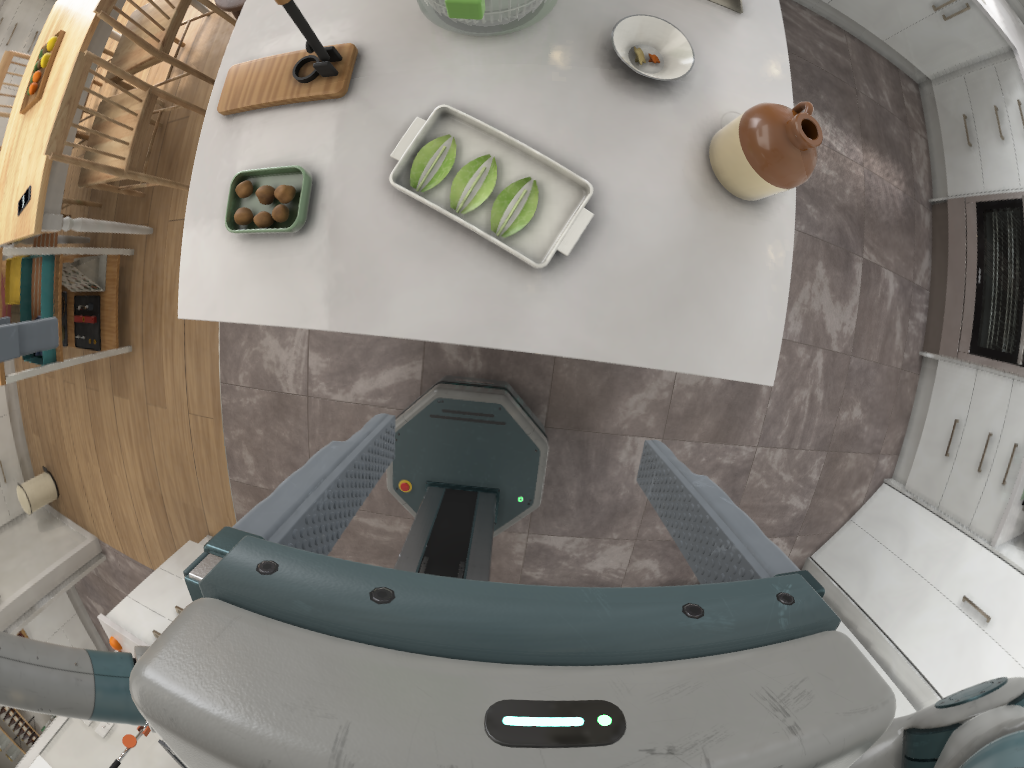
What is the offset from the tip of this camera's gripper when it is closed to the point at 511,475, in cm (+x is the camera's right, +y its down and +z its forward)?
(-0.5, 27.3, 113.7)

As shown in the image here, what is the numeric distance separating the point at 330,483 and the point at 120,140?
1.85m

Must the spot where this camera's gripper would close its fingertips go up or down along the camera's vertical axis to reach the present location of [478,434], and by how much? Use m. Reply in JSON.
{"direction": "down", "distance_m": 0.130}

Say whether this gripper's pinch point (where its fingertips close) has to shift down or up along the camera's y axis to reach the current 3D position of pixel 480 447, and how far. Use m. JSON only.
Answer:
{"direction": "down", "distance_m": 0.174}

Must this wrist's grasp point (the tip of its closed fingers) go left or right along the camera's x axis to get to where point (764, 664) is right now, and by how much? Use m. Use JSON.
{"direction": "right", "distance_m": 0.039}

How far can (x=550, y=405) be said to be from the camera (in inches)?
61.43

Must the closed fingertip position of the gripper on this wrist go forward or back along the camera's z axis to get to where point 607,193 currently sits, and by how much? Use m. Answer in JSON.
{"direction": "forward", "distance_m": 0.354}

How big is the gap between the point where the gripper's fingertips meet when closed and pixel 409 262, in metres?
0.46

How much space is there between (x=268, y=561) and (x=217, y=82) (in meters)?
0.93

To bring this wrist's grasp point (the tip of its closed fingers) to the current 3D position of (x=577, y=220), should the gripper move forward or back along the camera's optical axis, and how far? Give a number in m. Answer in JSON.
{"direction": "forward", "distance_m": 0.336}

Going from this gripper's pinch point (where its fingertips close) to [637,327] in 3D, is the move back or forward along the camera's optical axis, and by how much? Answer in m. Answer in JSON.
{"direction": "forward", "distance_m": 0.397}

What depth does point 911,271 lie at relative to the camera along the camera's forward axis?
4.605ft

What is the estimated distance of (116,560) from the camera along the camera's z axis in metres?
1.84

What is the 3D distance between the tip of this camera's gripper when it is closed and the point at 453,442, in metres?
1.14

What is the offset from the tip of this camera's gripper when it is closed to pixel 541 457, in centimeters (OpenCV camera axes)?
(9.4, 20.9, 112.4)

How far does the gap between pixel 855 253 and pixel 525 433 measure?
5.909 feet

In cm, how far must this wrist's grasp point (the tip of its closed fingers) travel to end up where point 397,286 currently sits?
46.1

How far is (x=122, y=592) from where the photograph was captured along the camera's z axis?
6.307ft

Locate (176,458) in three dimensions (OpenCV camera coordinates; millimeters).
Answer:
(-1793, 398, 1633)

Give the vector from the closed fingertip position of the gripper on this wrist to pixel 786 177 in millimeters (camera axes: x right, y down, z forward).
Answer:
(376, -320, 218)
